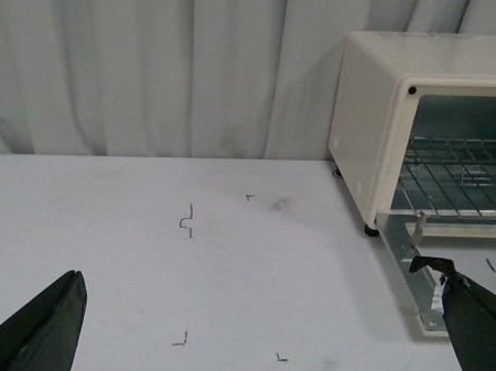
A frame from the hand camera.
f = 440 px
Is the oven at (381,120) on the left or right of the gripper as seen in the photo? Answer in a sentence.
That's right.
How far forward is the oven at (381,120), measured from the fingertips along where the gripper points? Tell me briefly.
Approx. 33.6 centimeters.
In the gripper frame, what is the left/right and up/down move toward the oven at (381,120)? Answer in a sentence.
Go 15.9 centimeters to the right and 9.9 centimeters down.
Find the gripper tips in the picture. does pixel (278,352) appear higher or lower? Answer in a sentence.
Pixel (278,352) is lower in the picture.
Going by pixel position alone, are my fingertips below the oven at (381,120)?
Yes.
